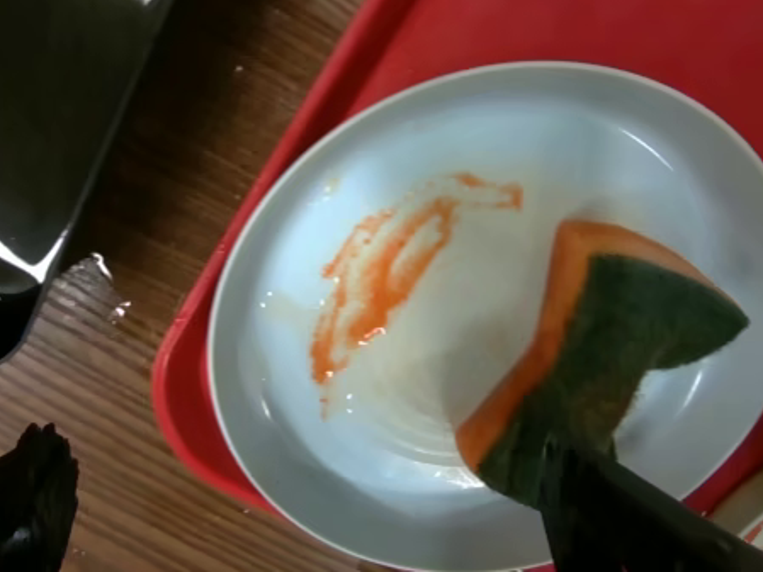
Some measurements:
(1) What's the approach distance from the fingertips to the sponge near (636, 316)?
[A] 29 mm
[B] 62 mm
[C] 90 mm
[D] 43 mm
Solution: [B]
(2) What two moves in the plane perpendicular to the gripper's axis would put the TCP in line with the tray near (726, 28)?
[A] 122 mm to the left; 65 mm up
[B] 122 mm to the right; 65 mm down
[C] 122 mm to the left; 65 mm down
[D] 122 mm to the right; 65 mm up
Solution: [D]
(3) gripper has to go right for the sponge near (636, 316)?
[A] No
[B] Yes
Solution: [B]
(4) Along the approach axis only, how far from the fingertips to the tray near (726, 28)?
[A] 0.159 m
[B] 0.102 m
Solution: [B]
